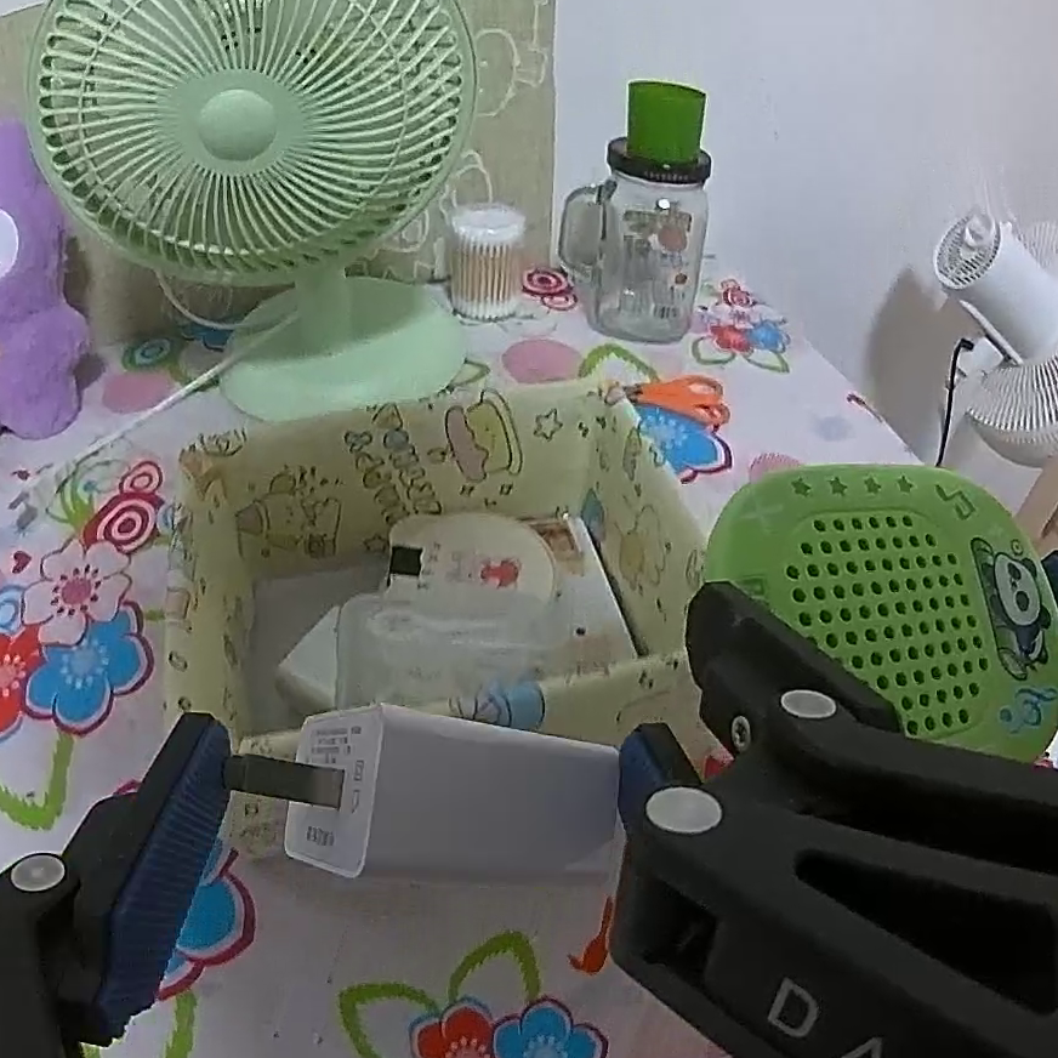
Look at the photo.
Cutting a taut straight cable from the camera to each object, which object, the white plug-in charger or the green desk fan, gets the longer cable?
the green desk fan
Would it be wrong to deny that the white plug-in charger is to the left of the green desk fan, from the camera's perspective?
no
Relative to the green desk fan, does the white plug-in charger belong to the foreground or the background of the shot?
the foreground
Which of the green desk fan or the white plug-in charger survives longer if the picture is cropped downward from its top?
the white plug-in charger
If the image's left-right axis were kept as is, which side of the white plug-in charger would the green desk fan be on: right or left?
left
